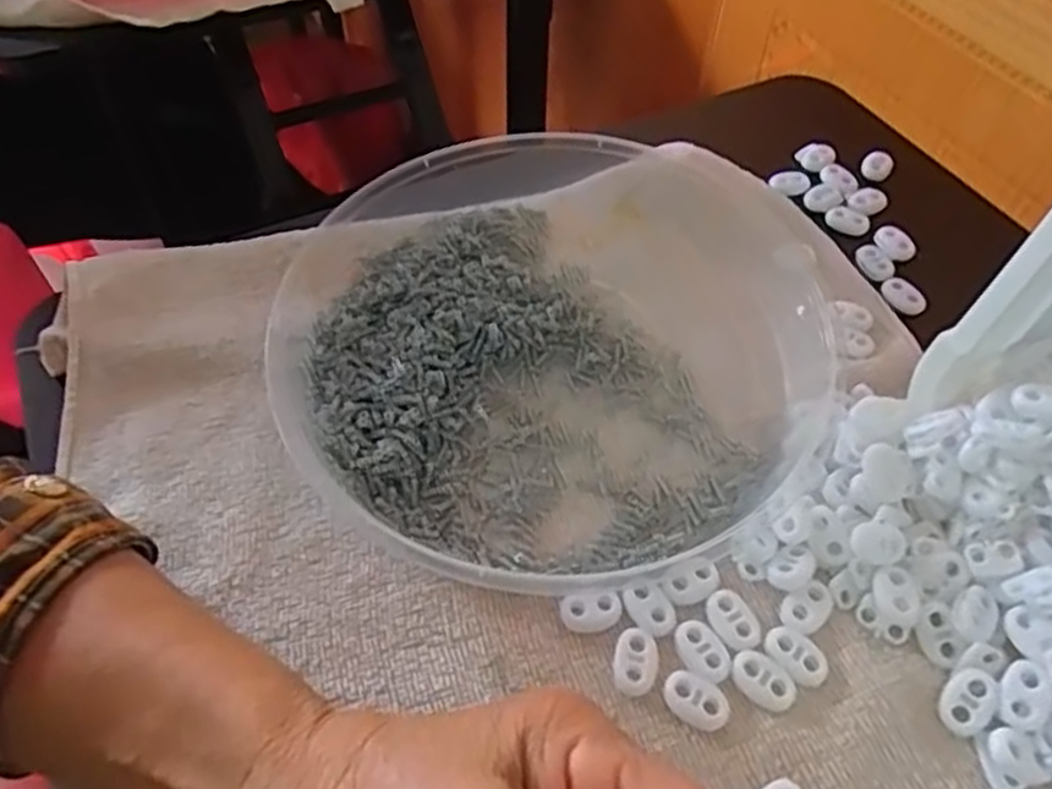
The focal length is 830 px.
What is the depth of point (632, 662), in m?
0.29
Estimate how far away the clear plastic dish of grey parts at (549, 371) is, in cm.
37.6
